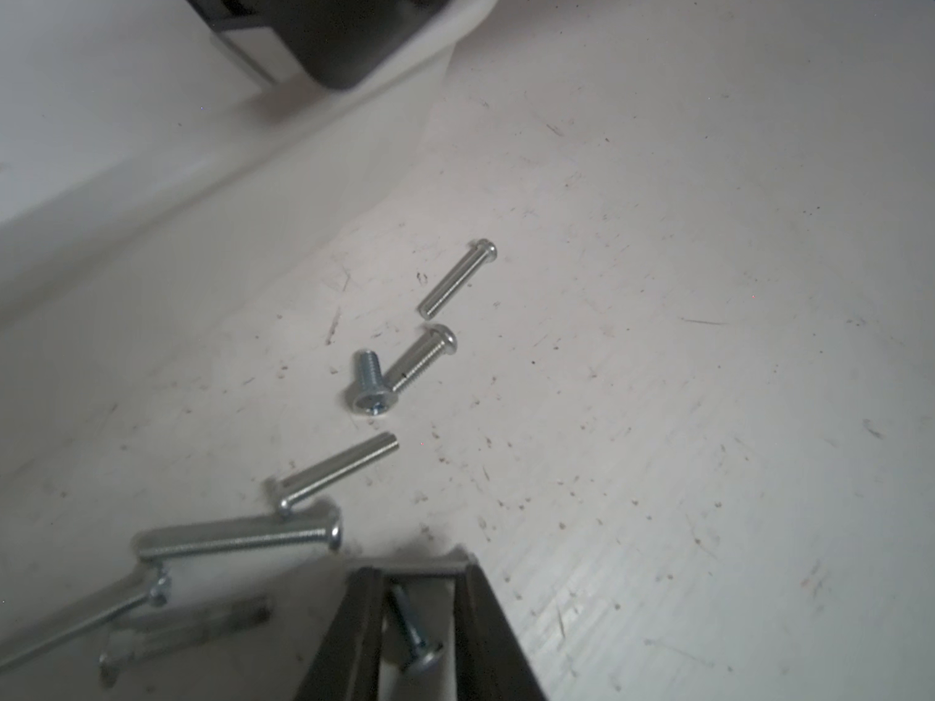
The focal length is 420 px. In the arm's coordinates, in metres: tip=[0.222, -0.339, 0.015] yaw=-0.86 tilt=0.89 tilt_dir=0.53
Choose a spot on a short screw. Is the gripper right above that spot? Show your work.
Short screw: pixel (417, 631)
Where the gripper would land: (416, 579)
Offset right in the image ≈ -0.001 m
Offset up in the image ≈ -0.010 m
Image right, in the arm's axes = (cos(yaw), sin(yaw)) = (cos(-0.86), sin(-0.86)) = (0.652, -0.758)
Image up, in the arm's axes = (-sin(yaw), cos(yaw)) = (0.758, 0.652)
Move = offset right × image right + offset up × image up = -0.001 × (0.652, -0.758) + (-0.010) × (0.758, 0.652) = (-0.008, -0.006) m
New position = tip + move = (0.222, -0.339) + (-0.008, -0.006) = (0.214, -0.345) m
Distance to move = √((-0.008)² + (-0.006)²) = 0.010 m
Lined up (within 0.02 m)? 0.010 < 0.02, so yes
